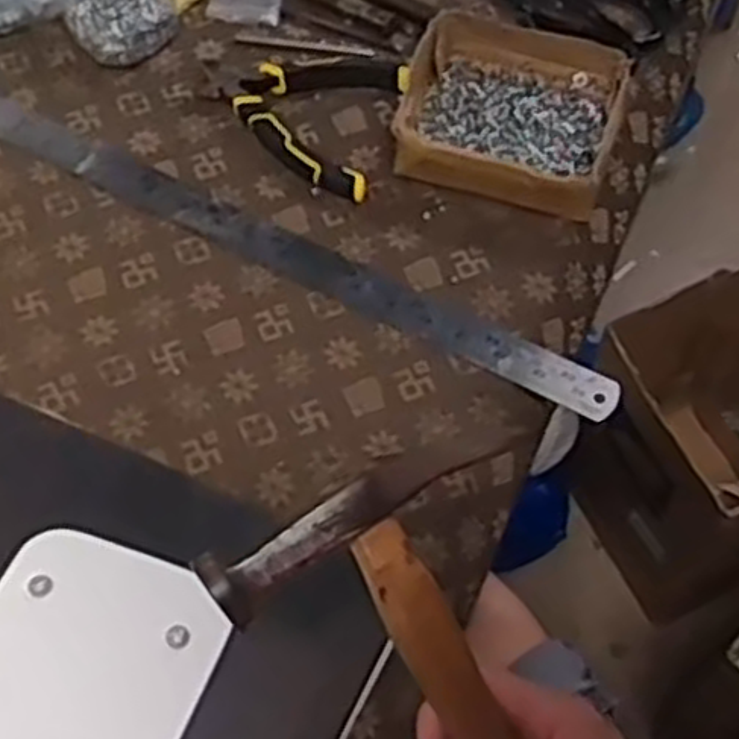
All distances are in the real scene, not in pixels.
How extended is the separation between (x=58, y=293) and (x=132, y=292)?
0.145 ft

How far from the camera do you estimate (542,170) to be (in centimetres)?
68.2

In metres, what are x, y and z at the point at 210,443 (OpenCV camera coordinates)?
(-0.089, 0.042, 0.604)

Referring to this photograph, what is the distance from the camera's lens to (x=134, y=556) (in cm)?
55.3

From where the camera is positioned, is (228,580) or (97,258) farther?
(97,258)

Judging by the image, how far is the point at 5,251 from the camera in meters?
0.674

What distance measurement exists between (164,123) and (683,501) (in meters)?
0.652

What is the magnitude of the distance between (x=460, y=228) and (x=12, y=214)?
0.921 ft

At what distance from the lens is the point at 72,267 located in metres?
0.668

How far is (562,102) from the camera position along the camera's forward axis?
72.3 centimetres

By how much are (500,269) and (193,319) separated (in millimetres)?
189

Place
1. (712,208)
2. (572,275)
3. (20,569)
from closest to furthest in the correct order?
(20,569) < (572,275) < (712,208)

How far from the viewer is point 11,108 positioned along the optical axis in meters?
0.737

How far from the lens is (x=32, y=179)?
2.304 ft

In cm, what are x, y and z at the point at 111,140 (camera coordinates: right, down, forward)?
(-16.8, -14.9, 71.7)

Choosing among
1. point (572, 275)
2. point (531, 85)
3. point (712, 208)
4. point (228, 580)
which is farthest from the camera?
point (712, 208)

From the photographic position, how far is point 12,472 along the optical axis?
597mm

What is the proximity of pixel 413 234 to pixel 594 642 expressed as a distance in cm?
80.5

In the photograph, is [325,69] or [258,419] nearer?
[258,419]

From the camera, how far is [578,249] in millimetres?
676

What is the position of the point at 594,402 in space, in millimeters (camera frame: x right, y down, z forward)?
(130, 19, 606)

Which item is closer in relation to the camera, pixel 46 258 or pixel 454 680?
pixel 454 680

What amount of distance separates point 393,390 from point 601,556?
806 mm
